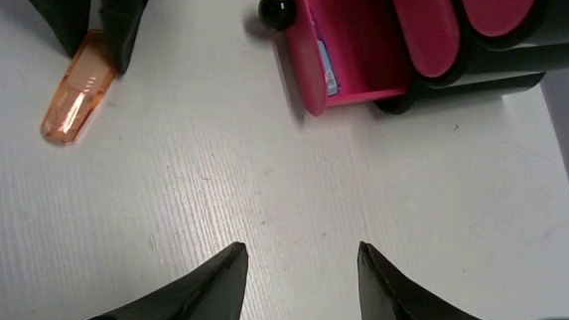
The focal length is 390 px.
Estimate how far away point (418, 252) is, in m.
0.370
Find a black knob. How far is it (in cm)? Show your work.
Location: (276, 7)
Edge pixels: (258, 11), (295, 11)
Apparent size = 295 − 258 = 37 px
Real size ≈ 2.9 cm
Depth = focal length × real size / apparent size = 390 × 2.9 / 37 = 30.6 cm
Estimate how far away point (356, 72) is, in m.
0.358
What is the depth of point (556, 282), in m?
0.450
